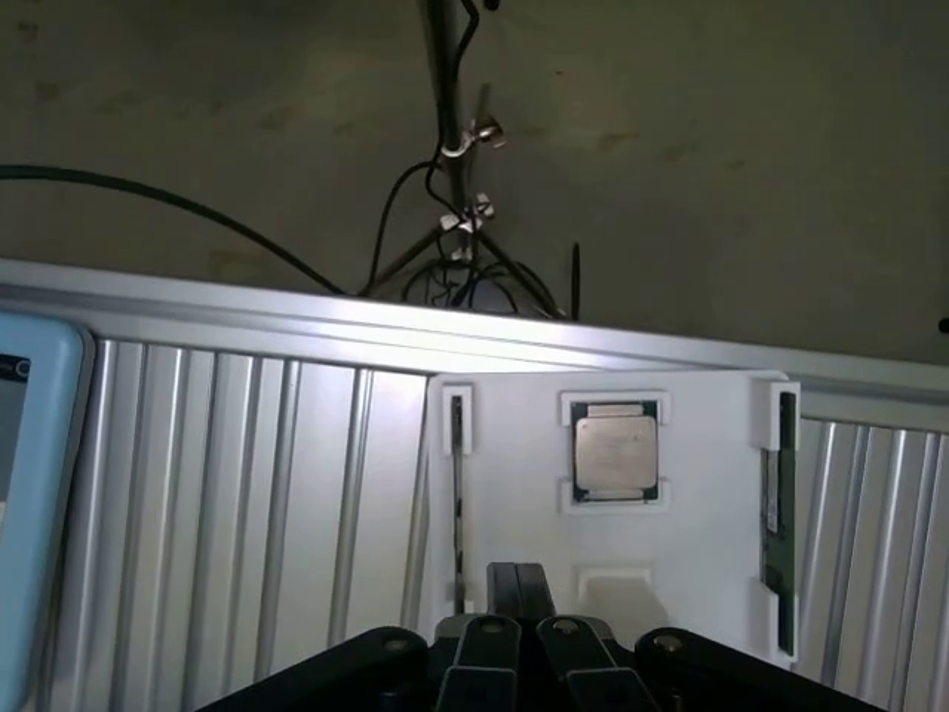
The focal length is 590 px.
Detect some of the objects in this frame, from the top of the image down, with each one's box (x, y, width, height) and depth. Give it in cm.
1. black tripod stand: [360, 0, 203, 316], 46.8 cm
2. white plastic tray: [420, 371, 379, 294], 31.4 cm

